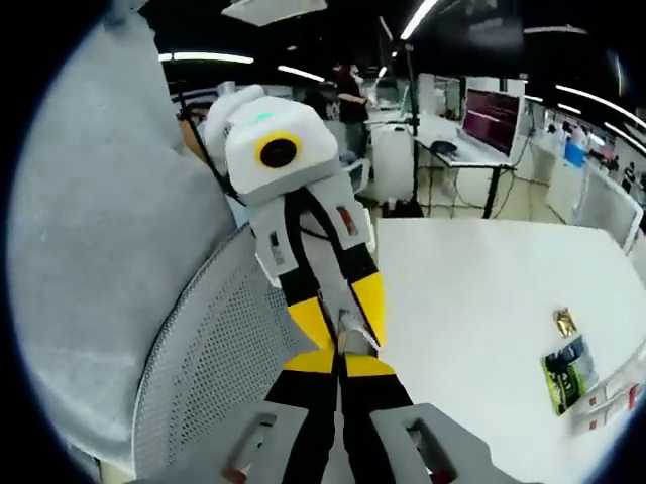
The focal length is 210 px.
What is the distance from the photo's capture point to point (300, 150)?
115 mm

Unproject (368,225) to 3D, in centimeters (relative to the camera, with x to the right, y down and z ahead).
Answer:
(2.3, -2.0, 15.3)

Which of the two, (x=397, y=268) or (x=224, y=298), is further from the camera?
(x=397, y=268)

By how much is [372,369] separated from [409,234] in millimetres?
431

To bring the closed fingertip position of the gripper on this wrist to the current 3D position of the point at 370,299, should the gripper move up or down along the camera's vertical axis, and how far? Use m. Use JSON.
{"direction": "up", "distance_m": 0.026}

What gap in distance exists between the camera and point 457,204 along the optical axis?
70.57 inches

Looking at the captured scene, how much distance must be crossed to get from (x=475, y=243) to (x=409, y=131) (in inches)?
54.26

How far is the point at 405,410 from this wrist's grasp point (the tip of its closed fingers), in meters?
0.077

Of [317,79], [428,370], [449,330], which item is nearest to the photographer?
[428,370]

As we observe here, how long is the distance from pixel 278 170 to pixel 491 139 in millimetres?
790

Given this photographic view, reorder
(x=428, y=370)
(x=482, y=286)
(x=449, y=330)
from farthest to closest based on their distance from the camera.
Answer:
(x=482, y=286), (x=449, y=330), (x=428, y=370)

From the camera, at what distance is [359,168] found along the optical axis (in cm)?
144.5

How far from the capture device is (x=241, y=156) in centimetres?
10.5

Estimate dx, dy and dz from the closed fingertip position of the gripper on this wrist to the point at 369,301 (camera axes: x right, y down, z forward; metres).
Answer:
(0.010, -0.024, 0.003)

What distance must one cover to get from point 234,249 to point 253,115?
121 millimetres

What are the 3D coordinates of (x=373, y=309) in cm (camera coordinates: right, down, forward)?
(2.4, 3.5, 13.0)

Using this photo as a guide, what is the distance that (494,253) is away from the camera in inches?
15.17

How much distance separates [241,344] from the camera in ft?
0.532

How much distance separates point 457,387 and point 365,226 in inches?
10.09

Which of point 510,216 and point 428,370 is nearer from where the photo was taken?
point 428,370

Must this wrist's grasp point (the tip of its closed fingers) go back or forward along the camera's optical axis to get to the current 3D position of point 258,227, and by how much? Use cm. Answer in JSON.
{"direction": "forward", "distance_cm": 2.1}

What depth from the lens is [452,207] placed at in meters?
1.793

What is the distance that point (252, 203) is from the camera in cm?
14.5

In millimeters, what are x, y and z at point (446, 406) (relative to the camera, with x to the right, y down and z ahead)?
(143, 201, 196)

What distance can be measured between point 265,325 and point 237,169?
0.478 feet

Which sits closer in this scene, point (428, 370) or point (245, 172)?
point (245, 172)

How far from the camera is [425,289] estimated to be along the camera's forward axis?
353mm
